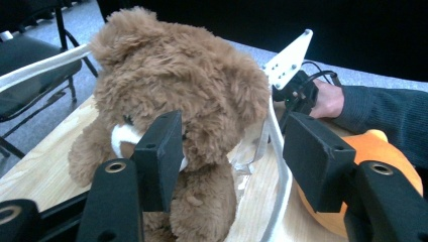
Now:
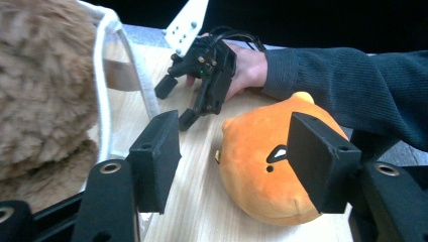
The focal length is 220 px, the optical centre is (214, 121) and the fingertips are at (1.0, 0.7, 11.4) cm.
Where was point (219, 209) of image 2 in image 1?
[291, 216]
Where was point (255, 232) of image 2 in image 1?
[322, 240]
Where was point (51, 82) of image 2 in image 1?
[242, 120]
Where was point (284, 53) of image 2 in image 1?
[360, 91]
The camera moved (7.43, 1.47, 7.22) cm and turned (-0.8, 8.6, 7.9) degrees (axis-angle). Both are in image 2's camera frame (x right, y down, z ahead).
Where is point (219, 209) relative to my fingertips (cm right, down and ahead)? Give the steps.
In image 1: (291, 216)
Lens distortion: small
Corrected for the turn = (291, 216) rotated by (0.8, -8.6, -7.9) degrees = (267, 200)
Disparity in x = 267 - 219 = 48 px
Pixels from centre = 267 - 214 = 53 px
Depth = (focal length * move right - pixels from centre * move ahead) / disparity = (220 * 7.43 - 53 * 7.22) / 48 = (1634.6 - 382.66) / 48 = 1251.94 / 48 = 26.1 cm
Right of the camera = (x - centre x) * depth / focal length = (219 - 214) * 26.1 / 220 = 0.6 cm
Down from the camera = (y - centre y) * depth / focal length = (209 - 121) * 26.1 / 220 = 10.4 cm
Offset = (right, down, depth) - fingertips = (0.6, 10.4, 26.1) - (1.0, 0.7, 11.4) = (-0.4, 9.7, 14.7) cm
Between the fingers? no
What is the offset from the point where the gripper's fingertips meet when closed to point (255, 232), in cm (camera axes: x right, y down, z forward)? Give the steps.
In image 1: (322, 240)
Lens distortion: small
Corrected for the turn = (322, 240) rotated by (0.8, -8.6, -7.9) degrees = (297, 216)
Disparity in x = 297 - 255 = 42 px
Pixels from centre = 297 - 214 = 83 px
Depth = (focal length * move right - pixels from centre * move ahead) / disparity = (220 * 7.43 - 83 * 7.22) / 42 = (1634.6 - 599.26) / 42 = 1035.34 / 42 = 24.7 cm
Right of the camera ≈ 4.7 cm
Down from the camera ≈ 12.6 cm
Offset = (right, down, depth) - fingertips = (4.7, 12.6, 24.7) - (1.0, 0.7, 11.4) = (3.7, 11.9, 13.3) cm
Between the fingers? no
